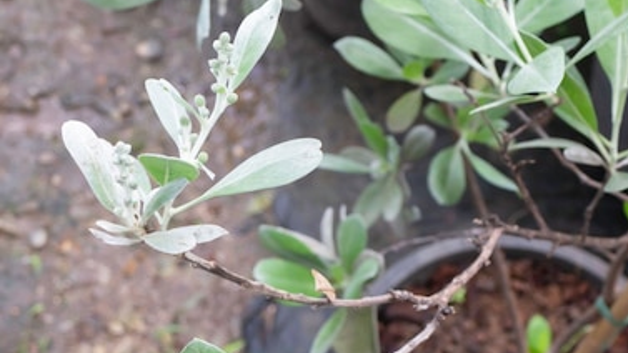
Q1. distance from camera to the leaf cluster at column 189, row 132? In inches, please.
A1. 36.1 inches

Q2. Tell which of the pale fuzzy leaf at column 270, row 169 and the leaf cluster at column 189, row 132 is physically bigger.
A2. the leaf cluster

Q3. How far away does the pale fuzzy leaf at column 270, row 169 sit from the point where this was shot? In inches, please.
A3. 35.8 inches

